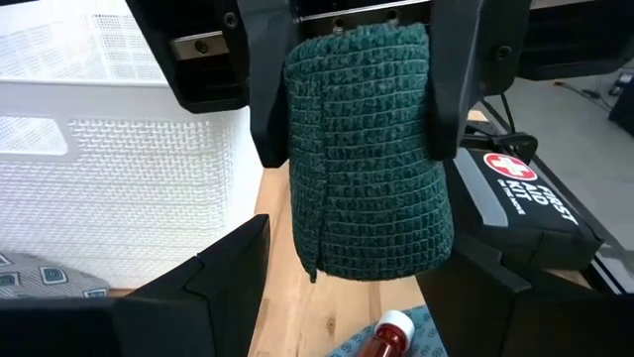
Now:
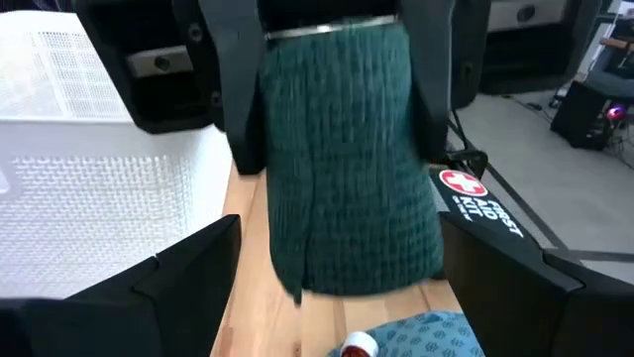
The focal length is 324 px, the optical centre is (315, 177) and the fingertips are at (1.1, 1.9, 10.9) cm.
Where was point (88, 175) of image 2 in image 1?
[136, 139]
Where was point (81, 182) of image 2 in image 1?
[130, 146]
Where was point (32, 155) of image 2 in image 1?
[87, 118]
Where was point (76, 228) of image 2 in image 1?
[125, 192]
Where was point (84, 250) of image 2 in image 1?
[132, 214]
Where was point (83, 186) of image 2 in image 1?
[132, 150]
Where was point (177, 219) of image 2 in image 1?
[217, 187]
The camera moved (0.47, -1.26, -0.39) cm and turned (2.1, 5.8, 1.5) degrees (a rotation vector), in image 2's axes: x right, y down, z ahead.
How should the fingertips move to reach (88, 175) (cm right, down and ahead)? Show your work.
Match in image 1: (136, 139)
Lens distortion: small
With the camera's turn undone = (136, 139) rotated by (-2.1, -5.8, -1.5) degrees = (90, 154)
Parallax in y = 154 - 175 = -21 px
Pixels from centre = 154 - 177 = -23 px
Depth = (focal length · move down - pixels from centre · move ahead) / parallax = (324 · (-1.26) - (-23) · (-0.39)) / (-21) = (-408.24 - 8.97) / (-21) = -417.21 / (-21) = 19.9 cm
Right of the camera ≈ -14.1 cm
Down from the camera ≈ -0.1 cm
Offset = (right, down, depth) - fingertips = (-14.1, -0.1, 19.9) - (1.1, 1.9, 10.9) = (-15.2, -2.0, 9.0) cm
Would the fingertips close on that exact spot? no
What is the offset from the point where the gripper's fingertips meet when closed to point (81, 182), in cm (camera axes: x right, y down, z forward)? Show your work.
Match in image 1: (130, 146)
Lens distortion: small
With the camera's turn undone = (130, 146) rotated by (-2.1, -5.8, -1.5) degrees = (84, 162)
Parallax in y = 162 - 182 = -20 px
Pixels from centre = 162 - 177 = -15 px
Depth = (focal length · move down - pixels from centre · move ahead) / parallax = (324 · (-1.26) - (-15) · (-0.39)) / (-20) = (-408.24 - 5.85) / (-20) = -414.09 / (-20) = 20.7 cm
Right of the camera ≈ -15.1 cm
Down from the camera ≈ 0.4 cm
Offset = (right, down, depth) - fingertips = (-15.1, 0.4, 20.7) - (1.1, 1.9, 10.9) = (-16.2, -1.5, 9.8) cm
Would the fingertips close on that exact spot? no
